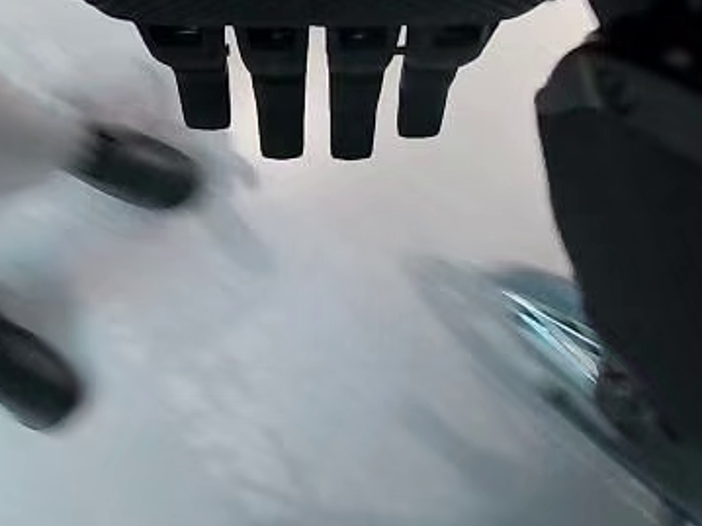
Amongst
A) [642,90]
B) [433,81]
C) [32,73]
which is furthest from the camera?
[32,73]

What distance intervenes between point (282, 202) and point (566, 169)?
506mm

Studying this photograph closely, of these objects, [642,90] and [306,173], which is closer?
[642,90]

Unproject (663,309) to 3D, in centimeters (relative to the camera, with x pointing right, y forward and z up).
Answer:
(3.5, 6.9, -0.5)

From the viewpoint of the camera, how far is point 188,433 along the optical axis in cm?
58.1

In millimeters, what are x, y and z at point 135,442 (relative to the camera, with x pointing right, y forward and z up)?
(-208, 573, -173)

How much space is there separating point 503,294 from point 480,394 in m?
0.105

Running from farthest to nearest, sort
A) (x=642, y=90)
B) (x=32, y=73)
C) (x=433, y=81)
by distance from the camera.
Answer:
(x=32, y=73)
(x=433, y=81)
(x=642, y=90)

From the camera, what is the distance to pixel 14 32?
0.515 metres

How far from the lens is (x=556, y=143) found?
72mm

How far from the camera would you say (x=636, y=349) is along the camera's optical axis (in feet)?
0.254

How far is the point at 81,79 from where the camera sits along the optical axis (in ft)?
1.729

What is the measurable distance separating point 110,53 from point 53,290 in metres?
0.228

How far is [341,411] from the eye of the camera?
1.982ft

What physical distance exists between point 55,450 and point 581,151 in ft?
1.999

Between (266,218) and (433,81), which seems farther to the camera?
(266,218)

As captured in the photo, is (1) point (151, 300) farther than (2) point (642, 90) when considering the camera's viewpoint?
Yes

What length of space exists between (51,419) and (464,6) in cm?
58.5

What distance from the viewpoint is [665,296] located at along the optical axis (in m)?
0.068

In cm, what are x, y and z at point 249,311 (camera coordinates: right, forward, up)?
(-9.9, 57.6, -4.7)

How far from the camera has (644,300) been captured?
71mm

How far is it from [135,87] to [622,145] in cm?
54.8

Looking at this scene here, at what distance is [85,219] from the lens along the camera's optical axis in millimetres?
537
